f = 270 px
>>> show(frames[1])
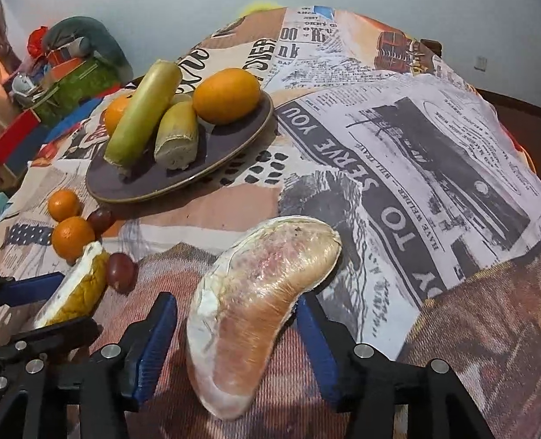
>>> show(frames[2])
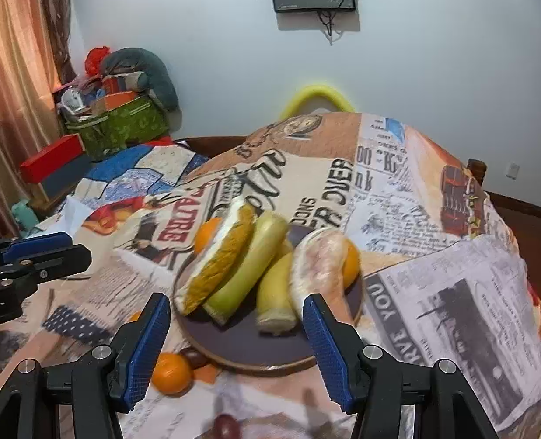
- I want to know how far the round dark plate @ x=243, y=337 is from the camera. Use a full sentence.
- Relative to the camera, the round dark plate @ x=243, y=337 sits at a depth of 8.9 inches.
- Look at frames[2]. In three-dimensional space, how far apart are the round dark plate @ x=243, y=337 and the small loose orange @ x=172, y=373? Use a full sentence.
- The real-world distance between the round dark plate @ x=243, y=337 and the small loose orange @ x=172, y=373 is approximately 2.9 inches.
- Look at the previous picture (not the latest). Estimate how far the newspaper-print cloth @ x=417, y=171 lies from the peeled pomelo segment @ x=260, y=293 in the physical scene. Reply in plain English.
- Straight-line distance, the peeled pomelo segment @ x=260, y=293 to the newspaper-print cloth @ x=417, y=171: 5.8 inches.
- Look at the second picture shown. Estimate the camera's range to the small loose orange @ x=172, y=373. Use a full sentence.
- Measured from the camera, the small loose orange @ x=172, y=373 is 7.0 inches away.
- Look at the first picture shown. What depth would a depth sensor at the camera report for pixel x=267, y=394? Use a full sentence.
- Pixel x=267, y=394 sits 3.8 inches from the camera.
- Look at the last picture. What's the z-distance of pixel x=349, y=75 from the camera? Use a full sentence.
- Looking through the camera, pixel x=349, y=75 is about 47.3 inches away.
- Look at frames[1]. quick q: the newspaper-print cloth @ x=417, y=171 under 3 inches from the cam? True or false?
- false
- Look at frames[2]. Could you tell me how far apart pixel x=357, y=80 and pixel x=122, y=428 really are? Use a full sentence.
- Between pixel x=357, y=80 and pixel x=122, y=428, the distance is 58.7 inches.
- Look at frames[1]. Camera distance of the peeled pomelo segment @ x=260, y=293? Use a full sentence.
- The peeled pomelo segment @ x=260, y=293 sits 4.4 inches from the camera.
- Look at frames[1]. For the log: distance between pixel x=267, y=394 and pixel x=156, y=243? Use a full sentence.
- Between pixel x=267, y=394 and pixel x=156, y=243, the distance is 4.6 inches.
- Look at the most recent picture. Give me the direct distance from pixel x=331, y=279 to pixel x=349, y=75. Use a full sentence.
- The distance from pixel x=331, y=279 to pixel x=349, y=75 is 51.5 inches.
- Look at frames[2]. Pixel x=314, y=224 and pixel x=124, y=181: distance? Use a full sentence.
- The distance of pixel x=314, y=224 from pixel x=124, y=181 is about 31.2 inches.
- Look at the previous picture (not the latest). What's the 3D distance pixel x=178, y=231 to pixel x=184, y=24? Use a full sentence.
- Pixel x=178, y=231 and pixel x=184, y=24 are 59.8 inches apart.
